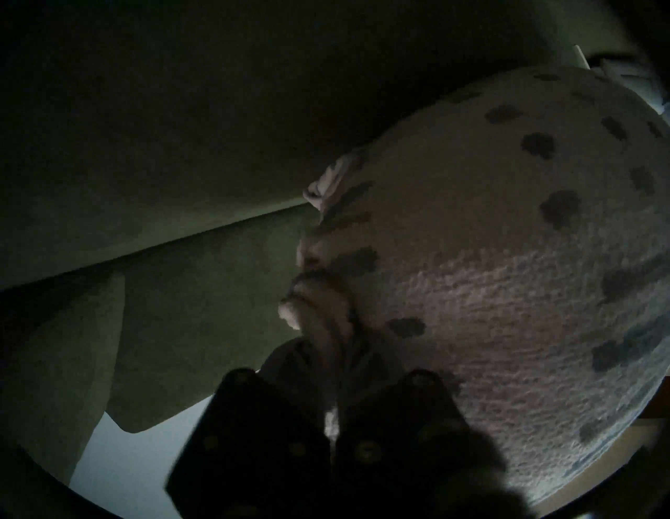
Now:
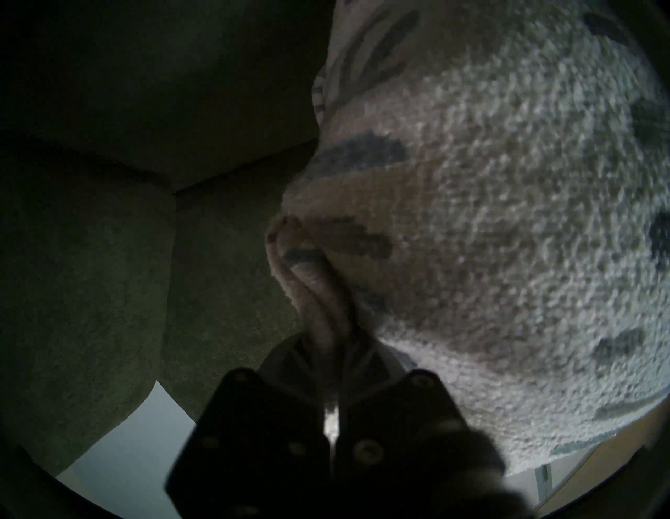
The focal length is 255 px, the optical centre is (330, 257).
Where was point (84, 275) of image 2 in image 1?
[93, 351]
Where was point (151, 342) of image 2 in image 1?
[111, 376]
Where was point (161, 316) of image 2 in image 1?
[115, 358]
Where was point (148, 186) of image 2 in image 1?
[112, 279]
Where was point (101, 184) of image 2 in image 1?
[95, 293]
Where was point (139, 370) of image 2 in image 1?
[106, 395]
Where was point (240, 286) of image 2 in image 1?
[163, 330]
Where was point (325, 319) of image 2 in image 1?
moved
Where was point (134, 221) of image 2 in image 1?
[110, 309]
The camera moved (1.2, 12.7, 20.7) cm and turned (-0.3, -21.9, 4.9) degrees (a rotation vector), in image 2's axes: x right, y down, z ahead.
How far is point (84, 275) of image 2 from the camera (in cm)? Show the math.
Same point in image 1: (93, 351)
Lens distortion: too large to triangulate
Estimated depth ≈ 15.8 cm
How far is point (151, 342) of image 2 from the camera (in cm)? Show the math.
Same point in image 1: (111, 376)
Lens distortion: too large to triangulate
Estimated depth ≈ 25.9 cm
